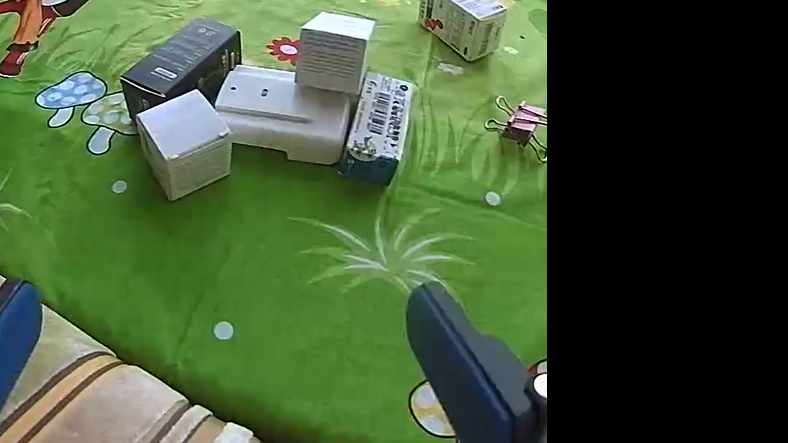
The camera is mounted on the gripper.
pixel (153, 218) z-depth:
276 mm
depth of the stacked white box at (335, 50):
274 mm
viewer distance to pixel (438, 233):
271 mm
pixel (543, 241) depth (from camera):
266 mm
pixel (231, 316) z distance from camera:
246 mm
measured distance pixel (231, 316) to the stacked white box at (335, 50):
163 mm
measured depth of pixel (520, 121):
293 mm
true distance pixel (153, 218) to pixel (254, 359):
101 mm
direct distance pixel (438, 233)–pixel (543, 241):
70 mm
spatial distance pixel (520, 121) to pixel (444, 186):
74 mm
